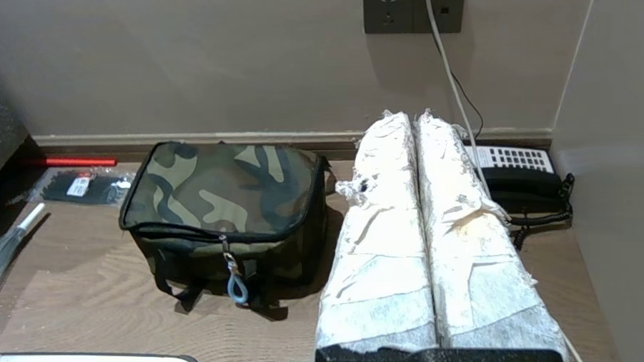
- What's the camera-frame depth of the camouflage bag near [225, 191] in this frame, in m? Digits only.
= 0.802
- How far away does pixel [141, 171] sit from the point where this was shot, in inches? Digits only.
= 33.6
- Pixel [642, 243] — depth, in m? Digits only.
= 0.616
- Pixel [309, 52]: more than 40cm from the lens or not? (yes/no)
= yes
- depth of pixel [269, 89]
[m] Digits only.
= 0.951
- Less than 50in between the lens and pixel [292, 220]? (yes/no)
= yes
